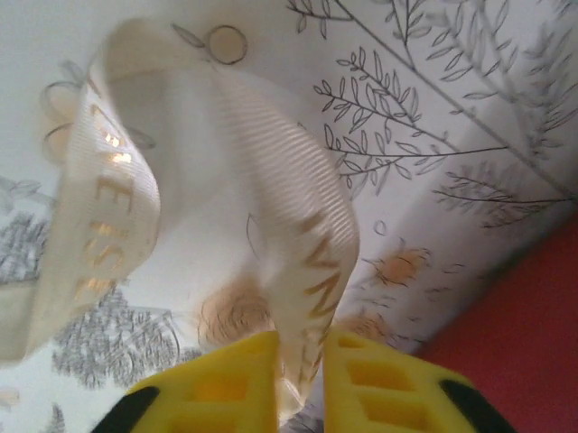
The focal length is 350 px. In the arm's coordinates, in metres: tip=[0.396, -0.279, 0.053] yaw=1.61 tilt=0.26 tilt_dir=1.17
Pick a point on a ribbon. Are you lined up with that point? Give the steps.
Ribbon: pixel (298, 207)
Where the gripper would land: (279, 281)
Offset right in the picture ~ 0.006 m
Offset up in the picture ~ 0.027 m
Picture right, in the arm's axes = (cos(yaw), sin(yaw)) = (cos(1.61), sin(1.61)) = (-0.039, 0.999)
Picture up, in the arm's axes = (-sin(yaw), cos(yaw)) = (-0.999, -0.039)
Move = offset right * picture right + offset up * picture up = 0.006 * (-0.039, 0.999) + 0.027 * (-0.999, -0.039) = (-0.027, 0.005) m
New position = tip + move = (0.396, -0.279) + (-0.027, 0.005) = (0.369, -0.274) m
Length of the move = sqrt((-0.027)**2 + 0.005**2) = 0.027 m
Lined up (within 0.02 m)? 0.027 >= 0.02, so no
